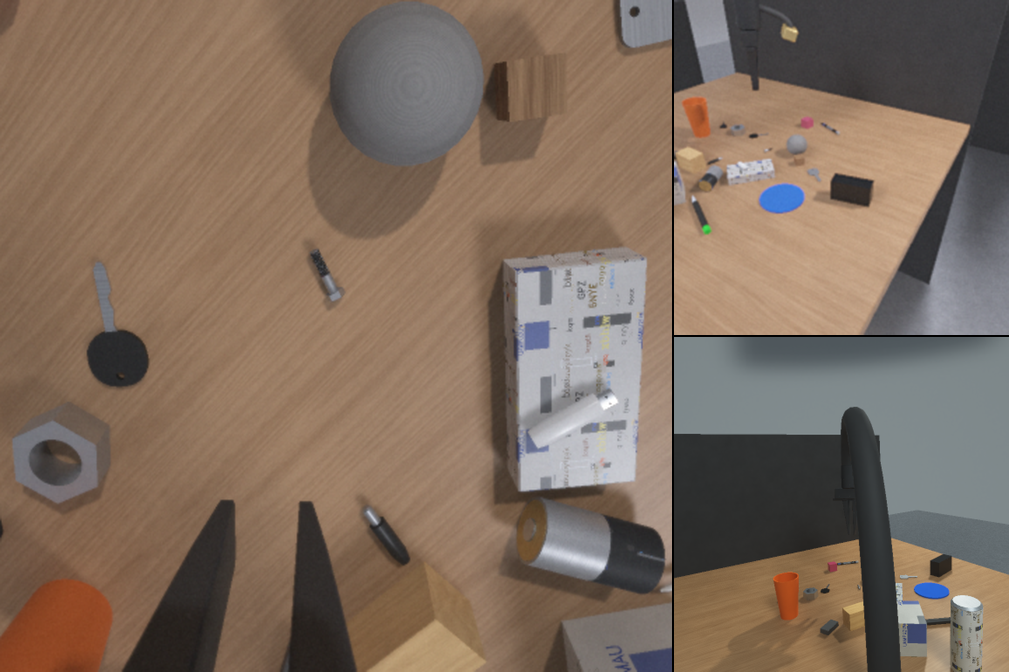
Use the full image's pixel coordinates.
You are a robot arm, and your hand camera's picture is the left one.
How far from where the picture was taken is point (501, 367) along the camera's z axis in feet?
1.044

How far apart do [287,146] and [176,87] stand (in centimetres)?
5.1

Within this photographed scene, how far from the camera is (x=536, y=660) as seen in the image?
14.91 inches

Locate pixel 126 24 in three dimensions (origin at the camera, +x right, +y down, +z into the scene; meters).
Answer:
(-0.084, -0.125, 0.267)

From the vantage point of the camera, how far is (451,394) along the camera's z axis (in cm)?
32.3

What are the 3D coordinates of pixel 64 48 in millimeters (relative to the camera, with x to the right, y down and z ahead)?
(-109, -116, 270)

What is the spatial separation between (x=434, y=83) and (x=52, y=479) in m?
0.247

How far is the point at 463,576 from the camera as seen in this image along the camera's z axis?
1.178 feet

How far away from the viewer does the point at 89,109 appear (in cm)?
27.8

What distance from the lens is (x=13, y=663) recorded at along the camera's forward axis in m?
0.299

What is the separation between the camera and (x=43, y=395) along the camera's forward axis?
322 millimetres

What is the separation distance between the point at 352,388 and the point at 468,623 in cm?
13.6

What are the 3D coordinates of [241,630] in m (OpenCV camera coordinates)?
(-0.052, 0.163, 0.371)

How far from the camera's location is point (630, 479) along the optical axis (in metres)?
0.312

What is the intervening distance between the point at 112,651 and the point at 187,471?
0.417 ft

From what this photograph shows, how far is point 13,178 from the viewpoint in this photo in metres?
0.287
